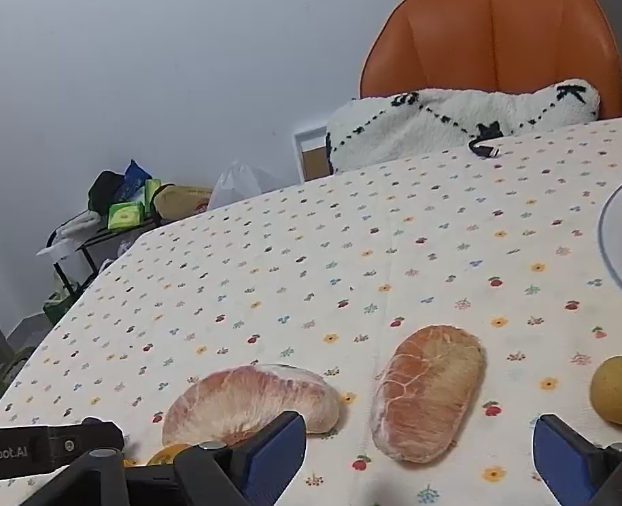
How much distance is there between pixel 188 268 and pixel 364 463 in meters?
0.277

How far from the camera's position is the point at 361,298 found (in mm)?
284

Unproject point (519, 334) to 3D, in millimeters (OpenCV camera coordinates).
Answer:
(92, 36, 212)

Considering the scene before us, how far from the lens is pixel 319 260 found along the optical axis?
1.135ft

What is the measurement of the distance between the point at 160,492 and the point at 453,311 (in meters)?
0.188

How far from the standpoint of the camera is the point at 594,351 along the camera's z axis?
18.3cm

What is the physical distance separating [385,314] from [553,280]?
0.294 feet

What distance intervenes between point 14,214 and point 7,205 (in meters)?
0.063

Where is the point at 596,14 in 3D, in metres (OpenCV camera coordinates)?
(0.416, -0.385, 0.636)

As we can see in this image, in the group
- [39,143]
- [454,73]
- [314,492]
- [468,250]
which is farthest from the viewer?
[39,143]

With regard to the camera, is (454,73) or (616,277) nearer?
(616,277)

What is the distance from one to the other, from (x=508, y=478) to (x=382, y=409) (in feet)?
0.170

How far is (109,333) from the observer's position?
14.68 inches

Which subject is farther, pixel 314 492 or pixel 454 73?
pixel 454 73

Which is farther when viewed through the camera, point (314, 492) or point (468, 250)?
point (468, 250)

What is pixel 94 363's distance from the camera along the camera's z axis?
0.339 metres

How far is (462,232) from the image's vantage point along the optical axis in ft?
1.020

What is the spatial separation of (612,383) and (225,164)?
1759 mm

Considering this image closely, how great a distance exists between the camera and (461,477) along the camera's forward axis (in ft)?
0.523

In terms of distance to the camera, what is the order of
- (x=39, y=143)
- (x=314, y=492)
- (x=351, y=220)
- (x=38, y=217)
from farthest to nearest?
(x=38, y=217) > (x=39, y=143) > (x=351, y=220) > (x=314, y=492)

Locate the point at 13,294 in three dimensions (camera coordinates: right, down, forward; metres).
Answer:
(-1.615, 0.176, 2.384)

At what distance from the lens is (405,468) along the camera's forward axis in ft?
0.567

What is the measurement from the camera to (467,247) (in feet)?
0.962
